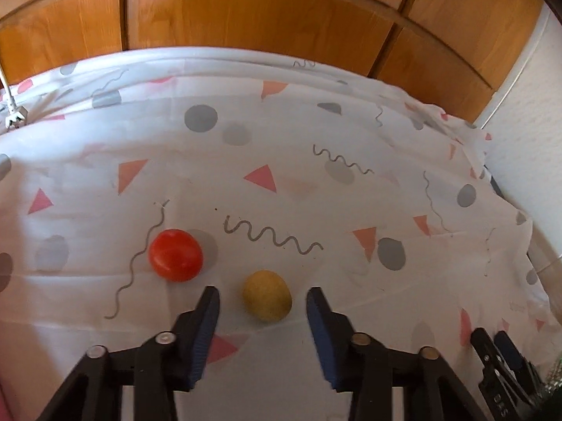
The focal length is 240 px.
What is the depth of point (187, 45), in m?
0.243
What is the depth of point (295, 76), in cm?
26.1
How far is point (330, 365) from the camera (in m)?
0.068
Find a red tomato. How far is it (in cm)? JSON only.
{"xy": [176, 255], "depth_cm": 11.9}
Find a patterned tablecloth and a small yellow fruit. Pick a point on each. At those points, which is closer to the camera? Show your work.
Patterned tablecloth: pixel (303, 160), depth ≈ 20.4 cm
Small yellow fruit: pixel (266, 296), depth ≈ 12.0 cm
Comparison: 12.0 < 20.4
Closer: small yellow fruit
